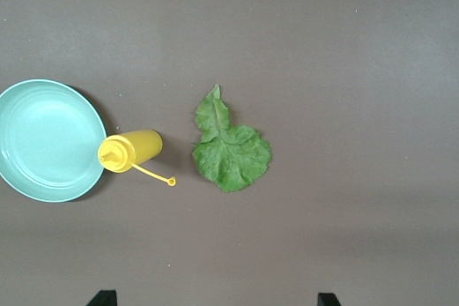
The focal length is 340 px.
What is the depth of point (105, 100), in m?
0.554
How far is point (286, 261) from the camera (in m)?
0.604
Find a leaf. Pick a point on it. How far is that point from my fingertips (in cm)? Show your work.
Where the fingertips would meet: at (220, 300), depth ~ 16.4 cm
Leaf: at (232, 154), depth ~ 55.8 cm
Ahead = object depth - fingertip depth = 55.8 - 16.4 = 39.4 cm
Right of the fingertips ~ -0.7 cm
Down from the fingertips ~ -9.5 cm
Straight-line distance = sqrt(ahead**2 + right**2 + down**2) = sqrt(39.4**2 + (-0.7)**2 + (-9.5)**2) = 40.5 cm
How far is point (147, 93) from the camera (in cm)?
54.9
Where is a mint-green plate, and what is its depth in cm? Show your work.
Location: (45, 132)
Opposite edges: (40, 200), (49, 80)
Span in pixels = sqrt((49 - 40)**2 + (200 - 80)**2) = 120 px
True span ~ 19.7 cm
Distance from the camera = focal length * true span / span in pixels = 340 * 19.7 / 120 = 55.8 cm
